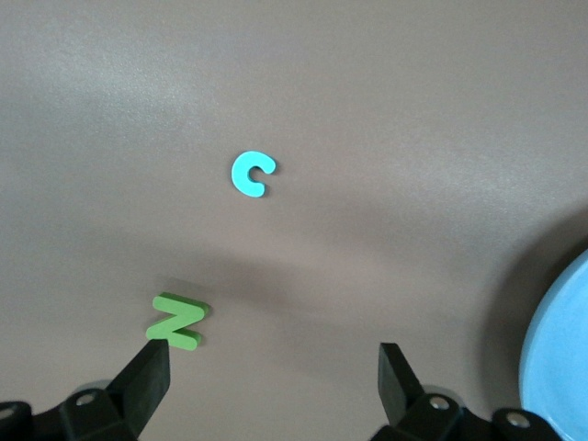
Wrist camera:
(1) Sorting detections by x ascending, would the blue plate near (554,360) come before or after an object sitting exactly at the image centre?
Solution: After.
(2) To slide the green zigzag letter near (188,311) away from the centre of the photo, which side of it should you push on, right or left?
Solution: Right.
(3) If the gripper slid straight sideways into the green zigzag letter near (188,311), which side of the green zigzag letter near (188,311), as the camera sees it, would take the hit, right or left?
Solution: Right.
